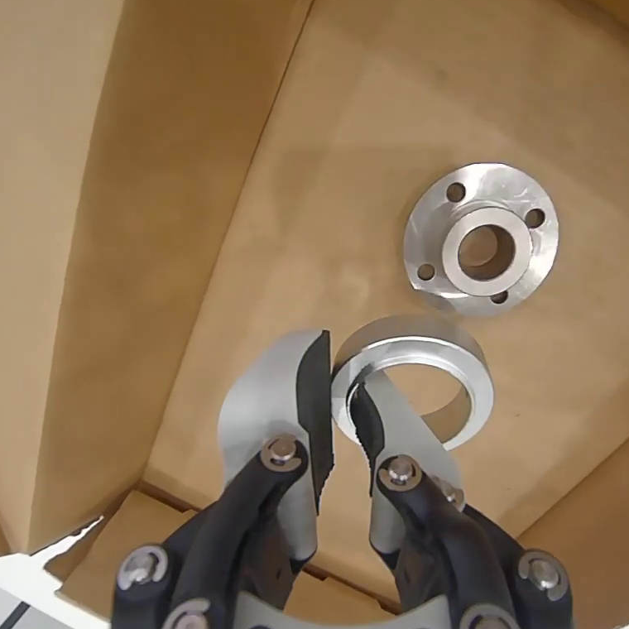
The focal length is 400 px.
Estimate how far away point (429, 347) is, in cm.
10.9
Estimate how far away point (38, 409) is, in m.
0.146
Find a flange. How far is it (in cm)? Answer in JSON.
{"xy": [422, 231], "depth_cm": 14.7}
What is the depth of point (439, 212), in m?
0.143
